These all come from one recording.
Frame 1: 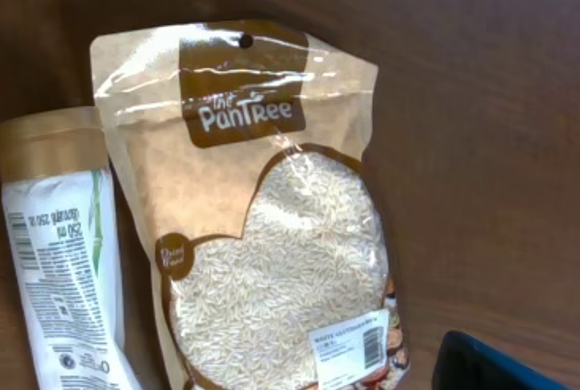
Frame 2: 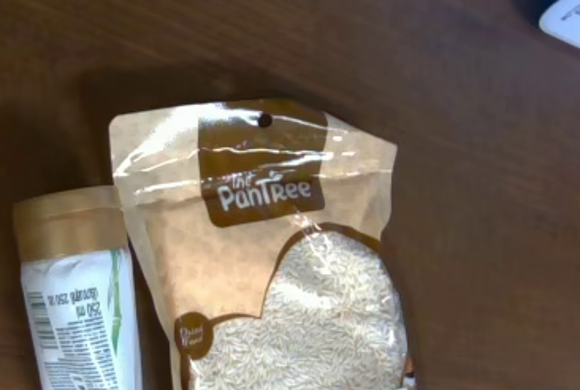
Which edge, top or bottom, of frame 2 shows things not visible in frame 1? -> top
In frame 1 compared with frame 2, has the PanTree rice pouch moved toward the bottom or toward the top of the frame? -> toward the top
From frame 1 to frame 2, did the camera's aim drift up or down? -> up
